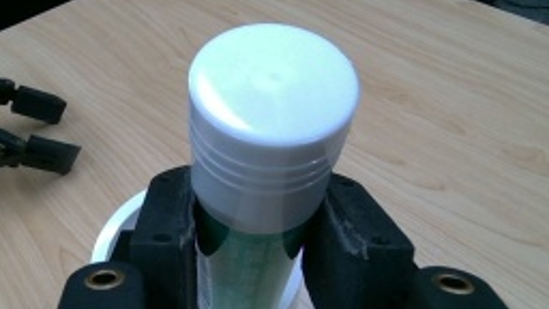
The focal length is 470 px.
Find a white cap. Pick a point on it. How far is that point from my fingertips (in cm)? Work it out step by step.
Where the fingertips would meet: at (250, 220), depth ~ 11.2 cm
White cap: at (273, 78), depth ~ 7.3 cm
Forward = object depth - fingertip depth = 7.3 - 11.2 = -3.9 cm
Right of the fingertips ~ 0.1 cm
Down from the fingertips ~ -2.5 cm
Straight-line distance = sqrt(forward**2 + right**2 + down**2) = sqrt((-3.9)**2 + 0.1**2 + (-2.5)**2) = 4.6 cm
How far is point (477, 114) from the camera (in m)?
0.361
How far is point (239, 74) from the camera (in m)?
0.074
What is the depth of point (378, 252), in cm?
7.4
